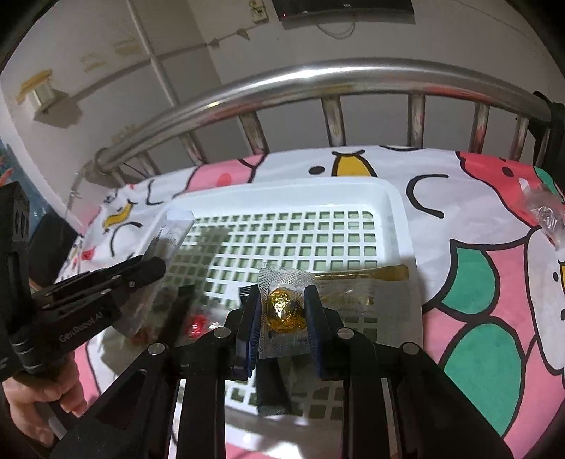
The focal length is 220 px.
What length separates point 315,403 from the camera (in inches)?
4.71

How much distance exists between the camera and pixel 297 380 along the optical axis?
0.13 m

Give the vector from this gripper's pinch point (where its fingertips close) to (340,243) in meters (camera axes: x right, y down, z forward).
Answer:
(0.056, -0.029, 0.073)

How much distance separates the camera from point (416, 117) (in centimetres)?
26.0

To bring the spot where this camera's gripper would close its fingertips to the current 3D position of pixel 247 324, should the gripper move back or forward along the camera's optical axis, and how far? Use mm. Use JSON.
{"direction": "back", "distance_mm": 44}

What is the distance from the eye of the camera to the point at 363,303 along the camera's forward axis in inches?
5.51

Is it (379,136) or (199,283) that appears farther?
(379,136)

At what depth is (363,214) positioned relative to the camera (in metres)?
0.22

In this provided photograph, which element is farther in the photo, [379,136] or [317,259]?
[379,136]

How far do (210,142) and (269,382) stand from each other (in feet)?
4.07

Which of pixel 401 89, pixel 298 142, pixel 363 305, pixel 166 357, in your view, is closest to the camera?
pixel 166 357

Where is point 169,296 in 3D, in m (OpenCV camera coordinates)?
(-0.121, 0.066, 0.209)

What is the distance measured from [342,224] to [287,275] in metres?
0.10

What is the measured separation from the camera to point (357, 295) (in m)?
0.14

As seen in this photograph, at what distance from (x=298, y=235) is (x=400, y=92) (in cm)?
26.7

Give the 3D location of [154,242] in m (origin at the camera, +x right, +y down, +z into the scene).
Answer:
(-0.123, 0.006, 0.187)

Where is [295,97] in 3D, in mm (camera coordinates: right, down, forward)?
(21, -207, 276)

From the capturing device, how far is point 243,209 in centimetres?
26.7

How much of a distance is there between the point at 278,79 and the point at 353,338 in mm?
326

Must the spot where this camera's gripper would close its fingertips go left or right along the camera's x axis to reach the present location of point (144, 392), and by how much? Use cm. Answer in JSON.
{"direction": "left", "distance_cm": 4.3}

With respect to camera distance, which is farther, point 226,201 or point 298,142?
point 298,142

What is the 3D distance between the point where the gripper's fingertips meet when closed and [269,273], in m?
0.02

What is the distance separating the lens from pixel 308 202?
0.793 feet

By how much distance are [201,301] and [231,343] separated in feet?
0.46

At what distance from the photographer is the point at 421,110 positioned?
0.810 feet

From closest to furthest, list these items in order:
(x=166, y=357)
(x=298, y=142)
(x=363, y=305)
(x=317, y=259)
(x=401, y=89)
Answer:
(x=166, y=357) < (x=363, y=305) < (x=317, y=259) < (x=401, y=89) < (x=298, y=142)

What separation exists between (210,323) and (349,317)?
4.65 inches
